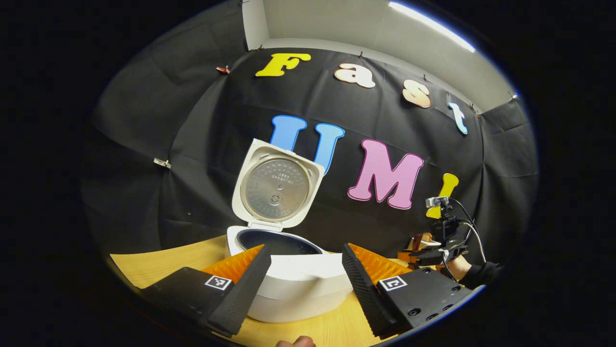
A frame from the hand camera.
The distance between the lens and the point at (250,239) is 305 mm.
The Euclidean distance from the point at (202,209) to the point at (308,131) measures 665 mm.
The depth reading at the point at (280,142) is 638 mm.
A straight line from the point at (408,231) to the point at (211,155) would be 1095 mm long.
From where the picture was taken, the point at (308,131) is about 643 mm away.
